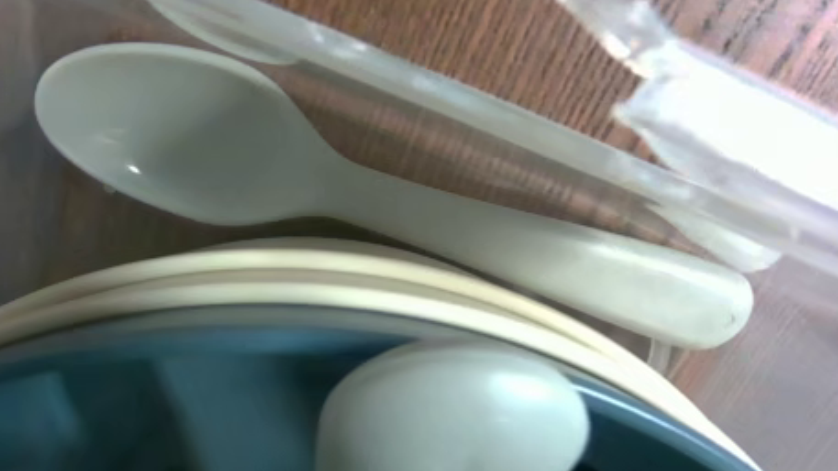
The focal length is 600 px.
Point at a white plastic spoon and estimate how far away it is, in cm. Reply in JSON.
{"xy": [165, 116], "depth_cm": 11.7}
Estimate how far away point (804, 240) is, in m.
0.14
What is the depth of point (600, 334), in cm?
14.7
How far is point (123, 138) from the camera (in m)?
0.12
